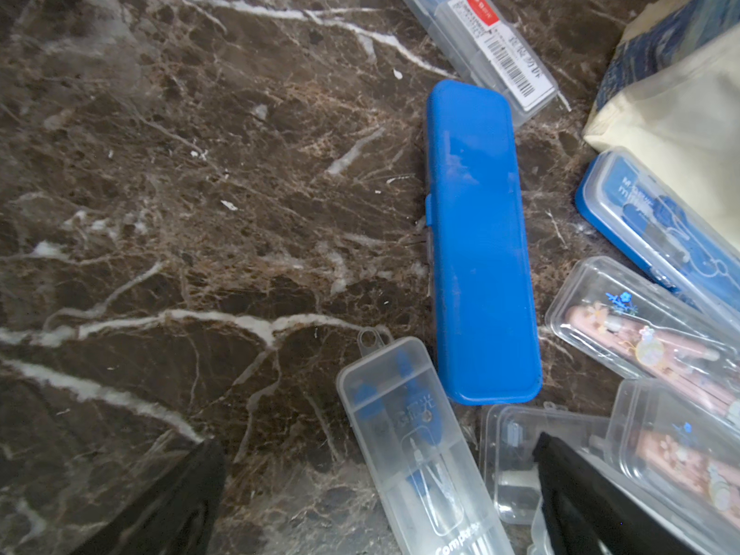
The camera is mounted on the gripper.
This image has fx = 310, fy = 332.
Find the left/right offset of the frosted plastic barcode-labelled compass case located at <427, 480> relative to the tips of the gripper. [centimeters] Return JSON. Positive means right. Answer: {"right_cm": 2.0}
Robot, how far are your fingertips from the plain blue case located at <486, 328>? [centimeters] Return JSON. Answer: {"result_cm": 7.9}
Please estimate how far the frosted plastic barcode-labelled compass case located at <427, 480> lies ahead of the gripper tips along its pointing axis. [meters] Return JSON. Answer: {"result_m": 0.019}
